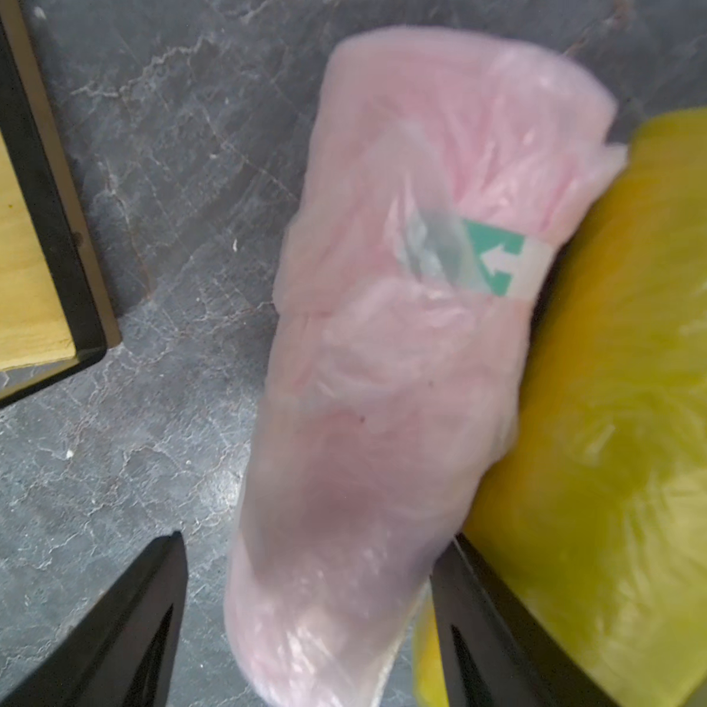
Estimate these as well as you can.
Prompt: Where does the yellow roll at (695, 367) sit, left or right, with respect to the gripper?
(A) left
(B) right
Response: (B) right

